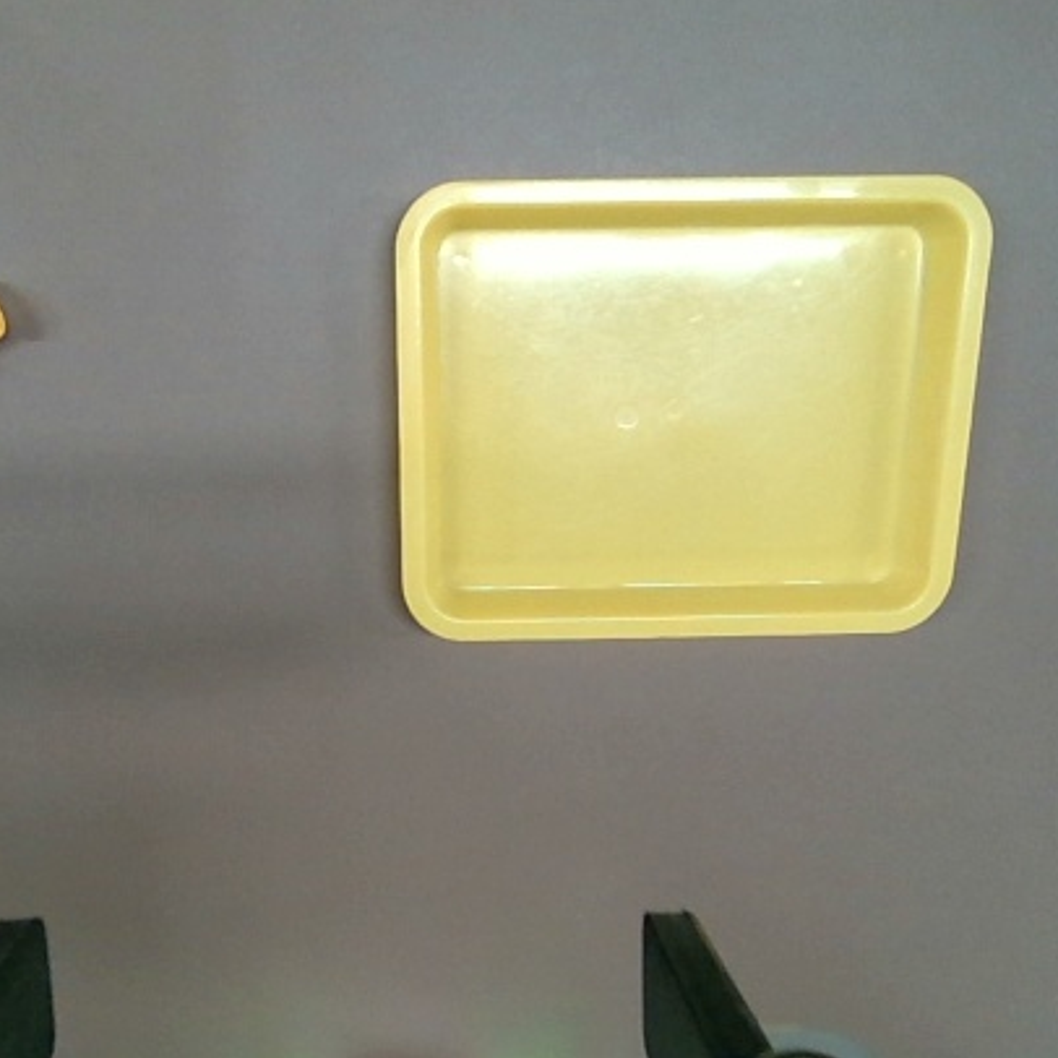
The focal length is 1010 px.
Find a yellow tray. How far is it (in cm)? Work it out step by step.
Pixel: (684, 394)
Opposite edges: (399, 412), (969, 404)
Size in the image = sqrt((969 - 399)^2 + (412 - 404)^2) = 570 px
Real size: about 33.0 cm
Depth = focal length * real size / size in the image = 1010 * 33.0 / 570 = 58.5 cm
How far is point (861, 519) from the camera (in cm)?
62.4
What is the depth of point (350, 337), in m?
0.597
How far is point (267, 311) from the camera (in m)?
0.593
